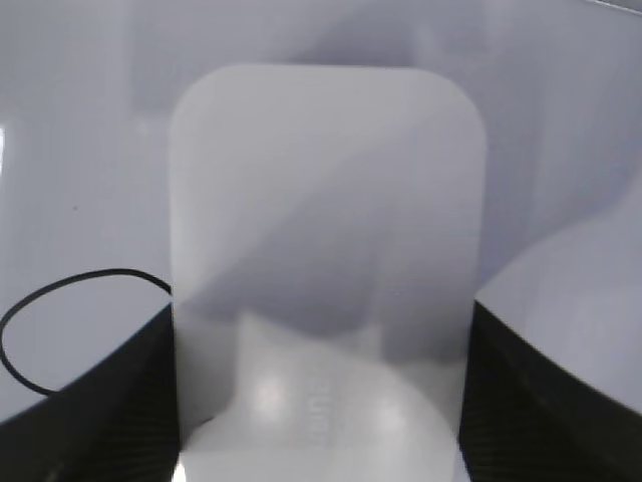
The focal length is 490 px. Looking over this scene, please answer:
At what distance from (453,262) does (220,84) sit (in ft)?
0.19

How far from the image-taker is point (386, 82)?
97 mm

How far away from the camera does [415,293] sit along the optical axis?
4.06 inches

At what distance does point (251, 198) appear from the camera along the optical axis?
99mm

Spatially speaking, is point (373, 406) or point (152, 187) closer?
point (373, 406)

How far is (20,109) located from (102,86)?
0.077 feet

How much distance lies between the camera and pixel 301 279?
102mm

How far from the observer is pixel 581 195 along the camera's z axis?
0.451 ft

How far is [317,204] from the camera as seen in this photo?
0.327ft

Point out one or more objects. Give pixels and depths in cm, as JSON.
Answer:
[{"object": "eraser", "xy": [327, 260], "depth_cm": 10.1}]

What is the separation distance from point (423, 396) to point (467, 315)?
0.02 m

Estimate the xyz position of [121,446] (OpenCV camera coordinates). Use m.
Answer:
(-0.029, 0.033, 0.072)

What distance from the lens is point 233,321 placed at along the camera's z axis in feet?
0.34

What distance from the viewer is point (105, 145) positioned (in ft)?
0.45

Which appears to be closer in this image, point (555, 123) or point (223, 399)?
point (223, 399)

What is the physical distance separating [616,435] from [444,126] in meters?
0.06

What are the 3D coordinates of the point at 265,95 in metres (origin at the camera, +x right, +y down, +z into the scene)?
(-0.011, -0.025, 0.096)
